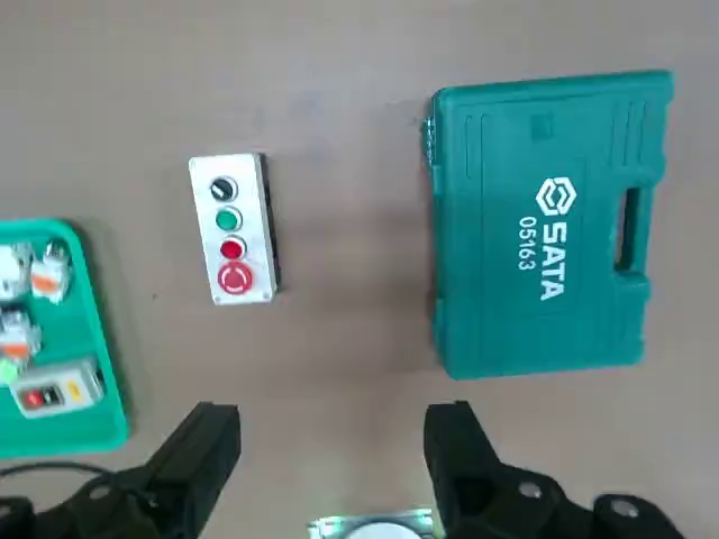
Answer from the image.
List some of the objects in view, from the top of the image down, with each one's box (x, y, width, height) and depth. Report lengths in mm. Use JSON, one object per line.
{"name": "teal plastic tool case", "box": [424, 71, 248, 307], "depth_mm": 476}
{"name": "white electrical component", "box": [189, 154, 88, 150], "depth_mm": 475}
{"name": "green plastic tray", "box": [0, 219, 128, 238], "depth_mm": 587}
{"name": "white electrical component", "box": [0, 243, 33, 58], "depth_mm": 533}
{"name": "white electrical component", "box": [0, 309, 42, 50], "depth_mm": 562}
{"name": "white electrical component", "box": [9, 357, 95, 62], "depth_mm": 563}

